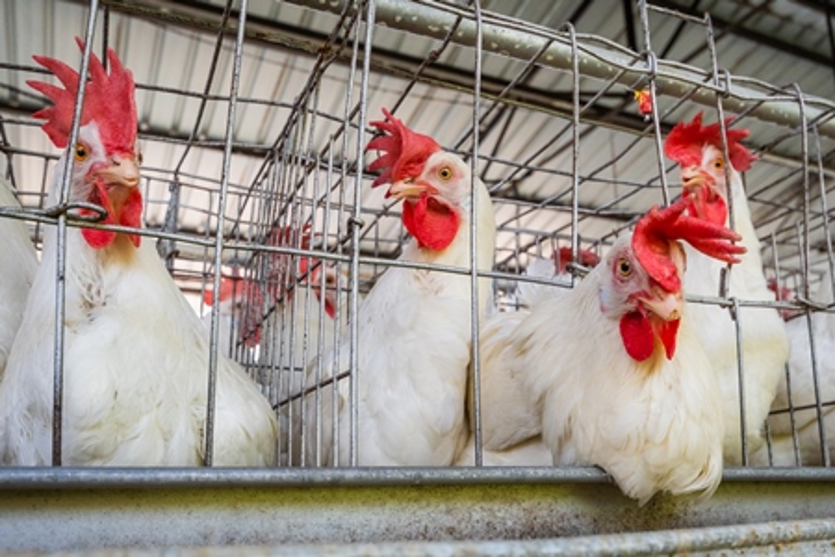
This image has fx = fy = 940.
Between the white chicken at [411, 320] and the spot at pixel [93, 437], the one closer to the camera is the spot at pixel [93, 437].
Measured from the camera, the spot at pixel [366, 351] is 69.1 centimeters away.
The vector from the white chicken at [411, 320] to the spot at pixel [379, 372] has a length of 4.4 centimeters.
